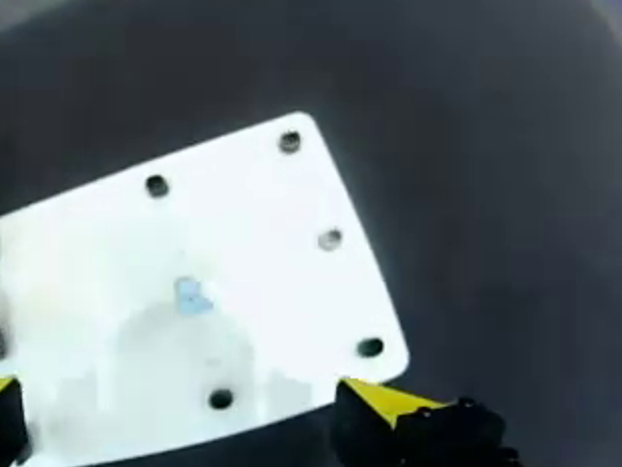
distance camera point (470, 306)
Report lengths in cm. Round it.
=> The camera is 23 cm from point (470, 306).
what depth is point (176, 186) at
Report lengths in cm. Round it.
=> 23 cm or so.
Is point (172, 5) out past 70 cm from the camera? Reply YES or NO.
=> NO.
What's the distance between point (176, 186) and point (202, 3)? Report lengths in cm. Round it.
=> They're about 15 cm apart.
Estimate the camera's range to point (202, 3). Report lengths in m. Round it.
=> About 0.28 m from the camera.
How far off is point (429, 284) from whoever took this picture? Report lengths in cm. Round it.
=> 23 cm, roughly.
